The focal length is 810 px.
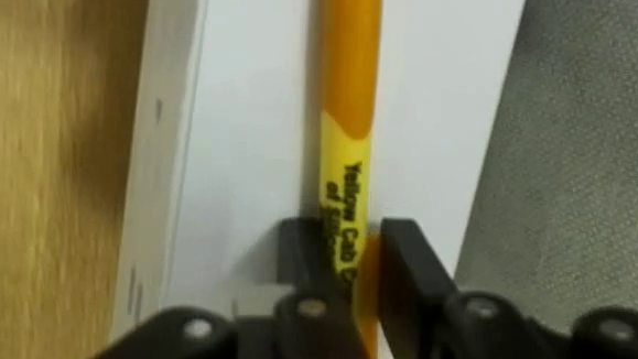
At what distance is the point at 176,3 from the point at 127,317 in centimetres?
7.7

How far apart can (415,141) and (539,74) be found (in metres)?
0.135

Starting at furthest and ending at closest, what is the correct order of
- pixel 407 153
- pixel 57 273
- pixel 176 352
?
pixel 57 273 → pixel 407 153 → pixel 176 352

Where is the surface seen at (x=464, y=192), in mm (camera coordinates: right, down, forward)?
(30, 3, 177)

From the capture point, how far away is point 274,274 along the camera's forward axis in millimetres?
167

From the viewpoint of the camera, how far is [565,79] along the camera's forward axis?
278mm

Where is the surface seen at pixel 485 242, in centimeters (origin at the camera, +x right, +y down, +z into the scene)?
(6.1, 2.4, 31.6)

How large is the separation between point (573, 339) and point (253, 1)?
77mm

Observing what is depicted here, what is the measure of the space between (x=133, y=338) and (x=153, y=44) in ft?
0.257

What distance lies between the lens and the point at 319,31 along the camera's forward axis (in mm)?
153

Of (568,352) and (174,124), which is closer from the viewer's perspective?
(568,352)

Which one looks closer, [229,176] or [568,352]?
[568,352]

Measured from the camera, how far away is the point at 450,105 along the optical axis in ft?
0.553

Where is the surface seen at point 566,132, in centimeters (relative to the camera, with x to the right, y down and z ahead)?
(8.0, -1.5, 28.0)

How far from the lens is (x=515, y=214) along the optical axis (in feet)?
0.988

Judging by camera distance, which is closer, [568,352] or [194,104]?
[568,352]

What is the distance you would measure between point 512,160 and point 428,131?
0.460 ft

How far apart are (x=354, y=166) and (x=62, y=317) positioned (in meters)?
0.131

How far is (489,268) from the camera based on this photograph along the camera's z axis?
0.313m

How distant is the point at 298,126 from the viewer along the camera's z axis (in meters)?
0.157

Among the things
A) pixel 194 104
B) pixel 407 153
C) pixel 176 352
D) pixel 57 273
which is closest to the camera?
pixel 176 352

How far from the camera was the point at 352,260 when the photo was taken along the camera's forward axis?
16.2 cm

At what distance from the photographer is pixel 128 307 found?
0.185m
